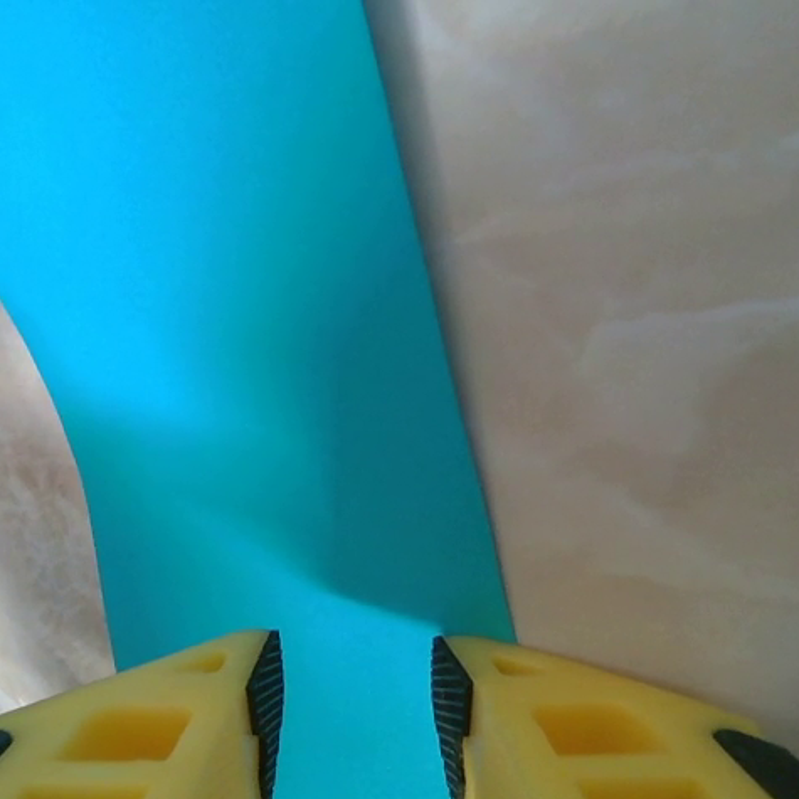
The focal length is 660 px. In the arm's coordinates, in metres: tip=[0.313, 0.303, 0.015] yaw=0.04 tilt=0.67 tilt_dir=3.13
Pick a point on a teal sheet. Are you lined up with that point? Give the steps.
Teal sheet: at (167, 177)
Spot straight below the gripper: (393, 632)
Error right in the image ≈ -0.039 m
Error up in the image ≈ 0.063 m
Image right, in the arm's axes = (cos(yaw), sin(yaw)) = (cos(0.04), sin(0.04)) = (0.999, 0.040)
Image up, in the arm's axes = (-sin(yaw), cos(yaw)) = (-0.040, 0.999)
Move = error right × image right + error up × image up = -0.039 × (0.999, 0.040) + 0.063 × (-0.040, 0.999) = (-0.041, 0.061) m
New position = tip + move = (0.313, 0.303) + (-0.041, 0.061) = (0.272, 0.364) m
Length of the move = √((-0.041)² + 0.061²) = 0.073 m
Lined up (within 0.02 m)? 0.073 ≥ 0.02, so no
